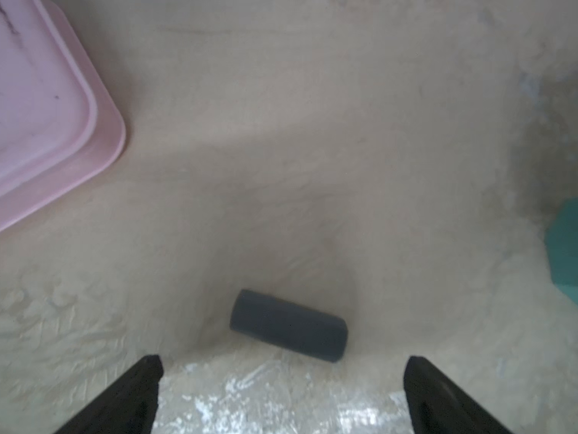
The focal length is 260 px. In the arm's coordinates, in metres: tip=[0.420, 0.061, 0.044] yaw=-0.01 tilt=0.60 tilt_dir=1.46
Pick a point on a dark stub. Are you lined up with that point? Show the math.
Dark stub: at (287, 331)
Where the gripper would land, going straight down: (280, 352)
Offset right in the picture ≈ 0.003 m
Offset up in the picture ≈ 0.009 m
Picture right, in the arm's axes = (cos(yaw), sin(yaw)) = (cos(-0.01), sin(-0.01)) = (1.000, -0.010)
Picture up, in the arm's axes = (-sin(yaw), cos(yaw)) = (0.010, 1.000)
Move = offset right × picture right + offset up × picture up = 0.003 × (1.000, -0.010) + 0.009 × (0.010, 1.000) = (0.003, 0.009) m
Target = tip + move = (0.420, 0.061) + (0.003, 0.009) = (0.423, 0.070) m
Length of the move = √(0.003² + 0.009²) = 0.009 m
Lined up (within 0.02 m)? 0.009 < 0.02, so yes
